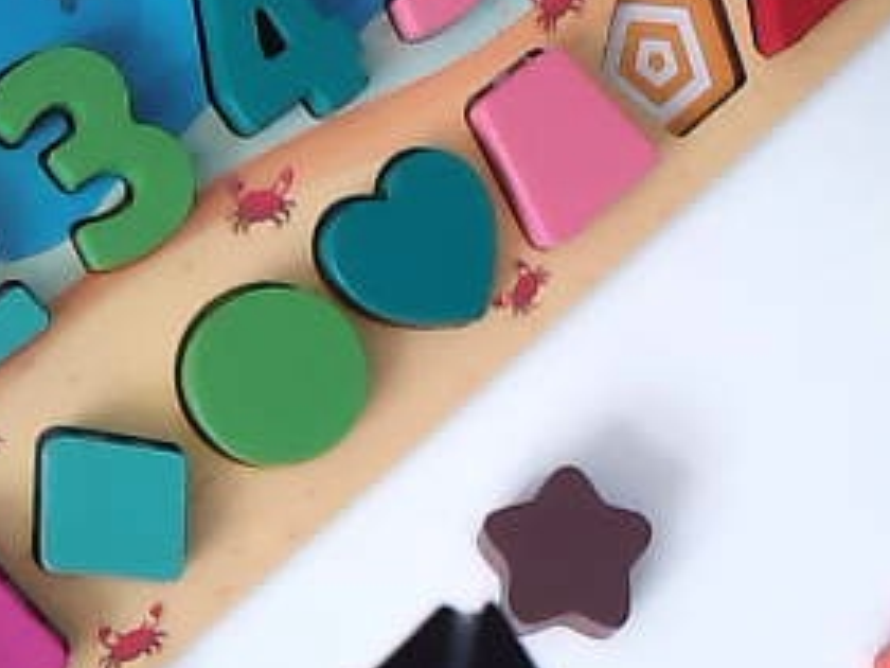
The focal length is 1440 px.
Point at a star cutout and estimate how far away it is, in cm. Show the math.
Location: (564, 551)
Endpoints: (530, 500), (619, 628)
Size in the image = sqrt((619 - 530)^2 + (628 - 500)^2) = 156 px
Actual size: about 3.0 cm
Distance = focal length * actual size / size in the image = 1440 * 3.0 / 156 = 27.7 cm
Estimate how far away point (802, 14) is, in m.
0.319
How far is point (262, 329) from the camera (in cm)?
26.3
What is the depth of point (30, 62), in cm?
25.0
